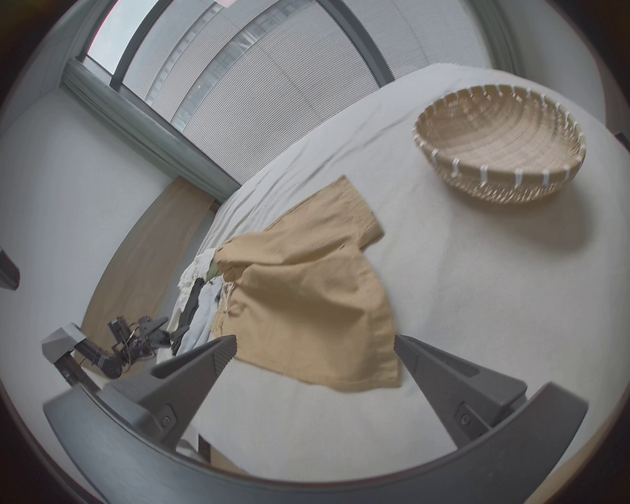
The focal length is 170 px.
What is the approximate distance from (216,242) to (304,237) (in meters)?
0.720

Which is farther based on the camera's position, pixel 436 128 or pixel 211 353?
pixel 436 128

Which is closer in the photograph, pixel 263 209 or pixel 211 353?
pixel 211 353

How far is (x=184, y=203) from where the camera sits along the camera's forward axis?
43.71 inches

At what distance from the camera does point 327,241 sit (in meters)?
0.296

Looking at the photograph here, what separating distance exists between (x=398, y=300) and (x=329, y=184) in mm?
339

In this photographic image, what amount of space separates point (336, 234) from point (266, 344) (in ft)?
0.783

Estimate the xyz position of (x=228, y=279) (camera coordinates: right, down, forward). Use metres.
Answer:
(-0.247, 0.076, 0.457)

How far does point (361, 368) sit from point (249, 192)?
104.2cm

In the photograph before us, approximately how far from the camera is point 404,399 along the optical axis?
0.126m

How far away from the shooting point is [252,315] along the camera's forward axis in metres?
0.343

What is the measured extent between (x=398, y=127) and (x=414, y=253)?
39.8 centimetres

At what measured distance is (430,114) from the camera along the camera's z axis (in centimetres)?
21.5

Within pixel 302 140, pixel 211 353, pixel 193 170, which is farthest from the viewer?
pixel 193 170

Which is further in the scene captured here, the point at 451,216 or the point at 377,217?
the point at 377,217

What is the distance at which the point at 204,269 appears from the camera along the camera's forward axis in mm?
631

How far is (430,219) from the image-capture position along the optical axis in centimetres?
20.7

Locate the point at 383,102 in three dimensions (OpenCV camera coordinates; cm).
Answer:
(29.2, -63.6, 53.7)

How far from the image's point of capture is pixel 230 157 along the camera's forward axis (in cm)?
118.0

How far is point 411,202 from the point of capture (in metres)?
0.240

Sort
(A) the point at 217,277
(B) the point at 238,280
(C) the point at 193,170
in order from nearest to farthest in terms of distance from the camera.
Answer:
(B) the point at 238,280 → (A) the point at 217,277 → (C) the point at 193,170

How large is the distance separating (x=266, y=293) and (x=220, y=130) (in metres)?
1.364

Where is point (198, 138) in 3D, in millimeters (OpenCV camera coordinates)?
(-911, -905, 1021)
